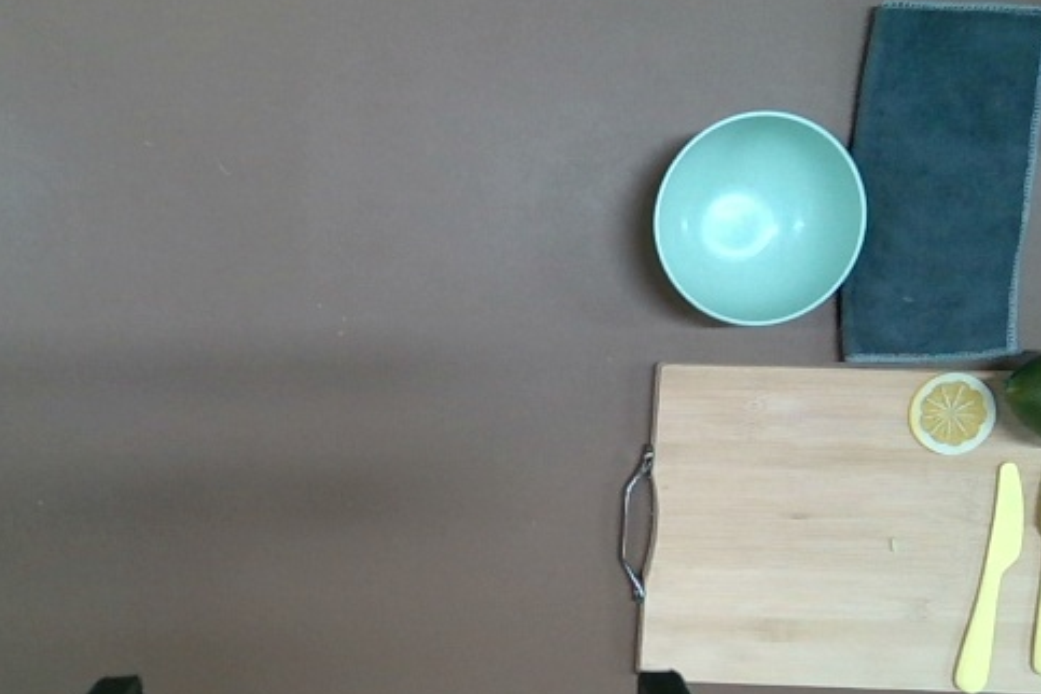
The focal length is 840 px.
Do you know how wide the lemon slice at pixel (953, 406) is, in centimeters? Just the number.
5.8
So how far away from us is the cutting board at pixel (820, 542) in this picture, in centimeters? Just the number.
59.4
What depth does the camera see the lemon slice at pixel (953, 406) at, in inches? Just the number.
22.6
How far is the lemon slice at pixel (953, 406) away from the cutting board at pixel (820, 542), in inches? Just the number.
5.1
